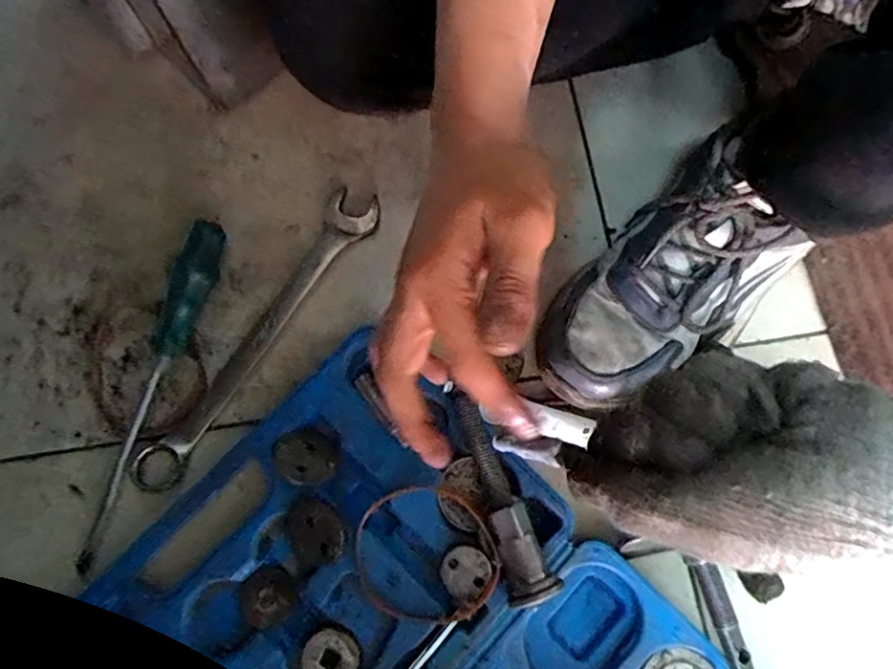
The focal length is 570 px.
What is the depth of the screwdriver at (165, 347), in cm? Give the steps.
Edge pixels: (206, 219), (87, 575)
True size parallel to the image plane ≈ 25.7 cm
Size in the image = √((206 − 87)² + (575 − 219)²) = 375 px
Depth = focal length × true size / size in the image = 570 × 25.7 / 375 = 39.1 cm
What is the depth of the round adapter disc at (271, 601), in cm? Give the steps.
Edge pixels: (267, 565), (267, 629)
True size parallel to the image plane ≈ 4.0 cm
Size in the image = 629 − 565 = 64 px
Depth = focal length × true size / size in the image = 570 × 4.0 / 64 = 35.6 cm
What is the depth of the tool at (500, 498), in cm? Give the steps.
Edge pixels: (463, 392), (522, 606)
True size parallel to the image plane ≈ 13.6 cm
Size in the image = √((522 − 463)² + (606 − 392)²) = 222 px
Depth = focal length × true size / size in the image = 570 × 13.6 / 222 = 34.9 cm
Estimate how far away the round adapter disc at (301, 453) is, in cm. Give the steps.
Edge pixels: (271, 456), (339, 456)
True size parallel to the image plane ≈ 4.3 cm
Size in the image = 339 − 271 = 68 px
Depth = focal length × true size / size in the image = 570 × 4.3 / 68 = 36.0 cm
